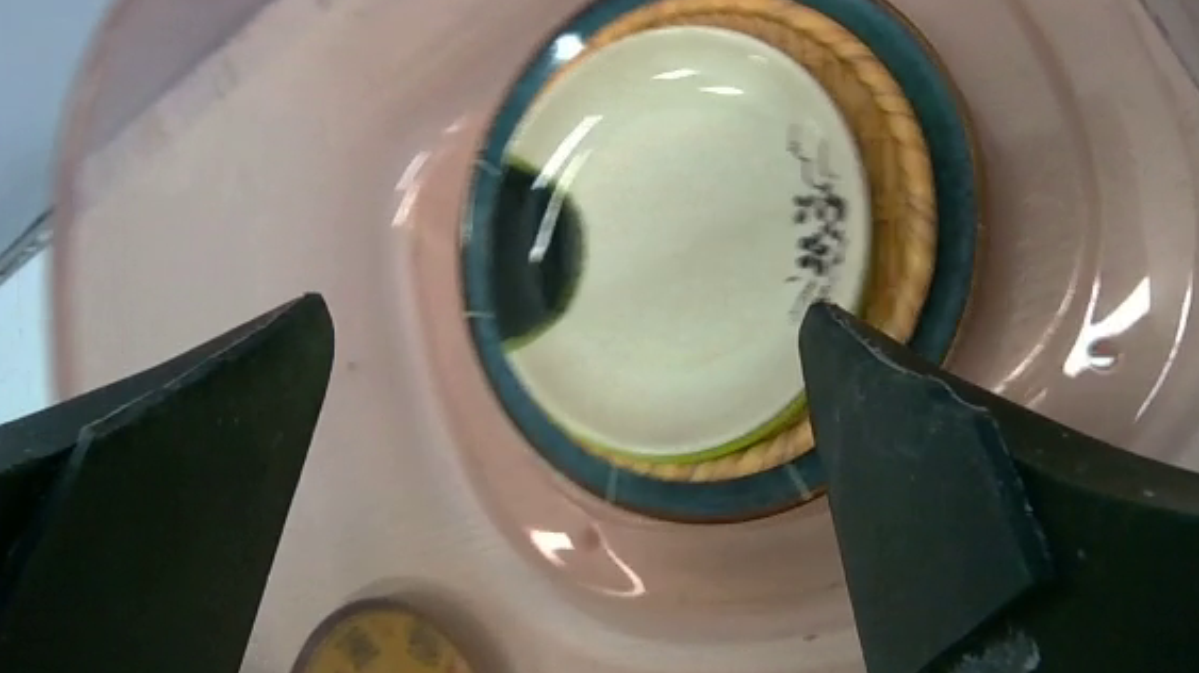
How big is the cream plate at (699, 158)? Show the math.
Actual span ~ 15.2 cm
Edge pixels: (687, 28), (691, 452)
Span in the image = sqrt((691 - 687)**2 + (452 - 28)**2) = 424 px
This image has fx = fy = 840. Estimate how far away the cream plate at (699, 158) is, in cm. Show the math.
Depth = focal length * actual span / span in the image = 840 * 15.2 / 424 = 30.1 cm
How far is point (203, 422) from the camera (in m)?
0.102
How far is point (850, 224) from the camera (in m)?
0.264
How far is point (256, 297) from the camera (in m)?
0.501
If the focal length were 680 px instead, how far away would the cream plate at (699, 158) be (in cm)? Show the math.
Depth = focal length * actual span / span in the image = 680 * 15.2 / 424 = 24.4 cm
